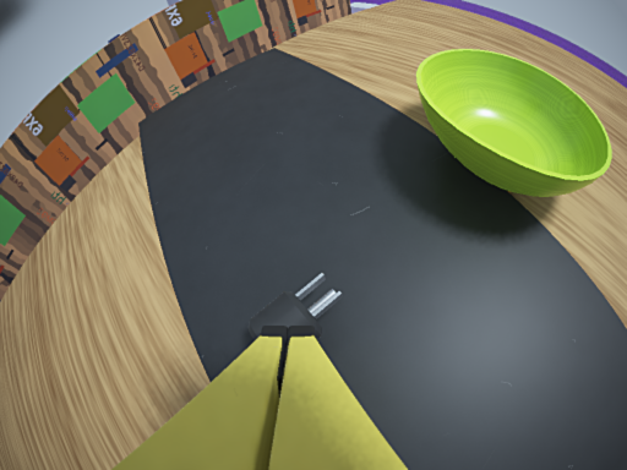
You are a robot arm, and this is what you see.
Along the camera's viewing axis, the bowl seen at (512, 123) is 18.6 centimeters out.
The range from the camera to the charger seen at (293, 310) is 11.9 centimeters.
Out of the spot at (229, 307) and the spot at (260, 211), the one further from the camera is the spot at (260, 211).
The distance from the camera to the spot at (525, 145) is 17.4 centimeters.
